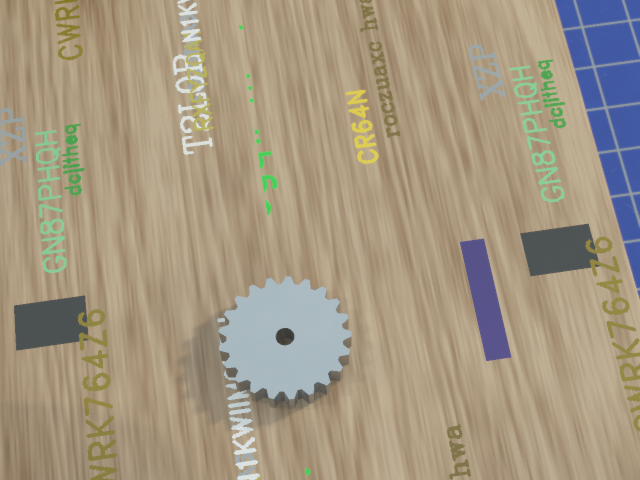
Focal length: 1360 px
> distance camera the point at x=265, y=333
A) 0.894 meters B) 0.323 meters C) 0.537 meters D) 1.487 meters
C
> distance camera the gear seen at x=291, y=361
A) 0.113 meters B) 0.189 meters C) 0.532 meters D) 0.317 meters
C
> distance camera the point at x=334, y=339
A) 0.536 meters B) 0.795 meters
A
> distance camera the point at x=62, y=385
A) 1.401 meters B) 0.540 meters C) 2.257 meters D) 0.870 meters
B
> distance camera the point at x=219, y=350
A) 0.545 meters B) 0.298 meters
A
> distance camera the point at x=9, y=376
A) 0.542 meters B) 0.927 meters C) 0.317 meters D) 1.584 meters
A
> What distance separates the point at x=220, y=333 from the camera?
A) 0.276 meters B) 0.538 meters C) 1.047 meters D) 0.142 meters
B
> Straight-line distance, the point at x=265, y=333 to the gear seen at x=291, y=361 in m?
0.016 meters
